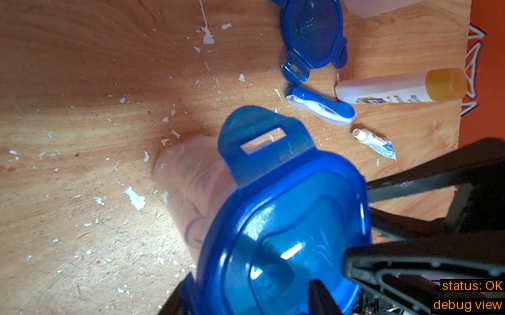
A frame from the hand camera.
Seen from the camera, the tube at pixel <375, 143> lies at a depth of 323 mm.
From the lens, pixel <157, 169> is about 190 mm away.
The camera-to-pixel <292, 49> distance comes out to 243 mm.
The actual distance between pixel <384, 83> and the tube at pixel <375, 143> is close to 104 mm.
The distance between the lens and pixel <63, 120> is 162 mm.
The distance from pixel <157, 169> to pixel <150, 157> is 12 mm.
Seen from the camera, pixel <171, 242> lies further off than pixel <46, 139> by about 55 mm.
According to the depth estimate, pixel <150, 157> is 194 mm from the camera.
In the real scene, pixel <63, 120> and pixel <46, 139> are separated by 15 mm, point to point.
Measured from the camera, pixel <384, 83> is 239 mm away.
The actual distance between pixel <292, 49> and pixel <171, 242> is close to 210 mm.
